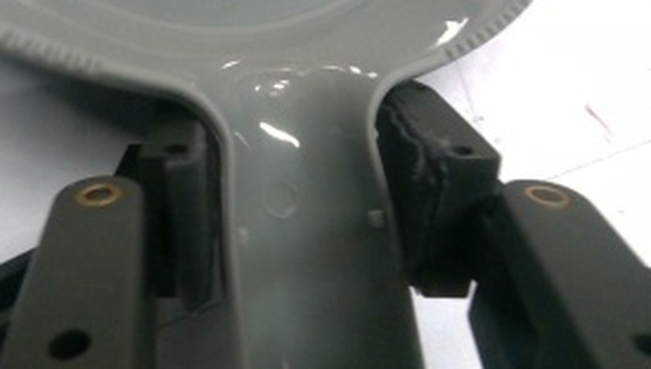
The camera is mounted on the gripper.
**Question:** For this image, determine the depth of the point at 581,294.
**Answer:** 6.4 centimetres

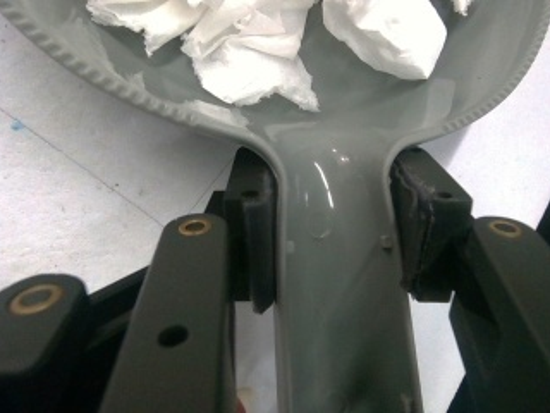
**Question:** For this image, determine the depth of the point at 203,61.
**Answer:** 10.6 centimetres

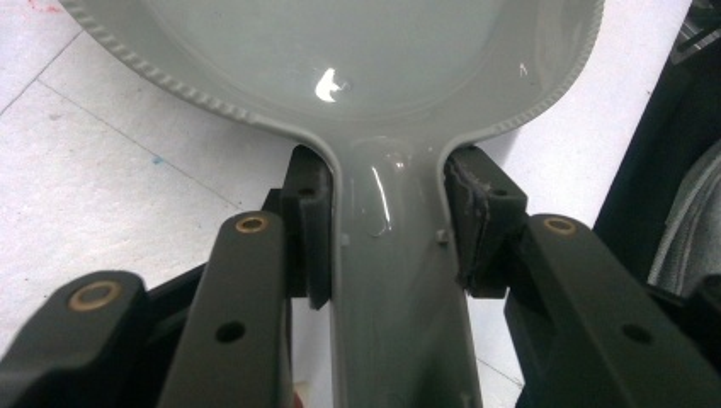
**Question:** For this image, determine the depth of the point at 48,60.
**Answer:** 11.6 centimetres

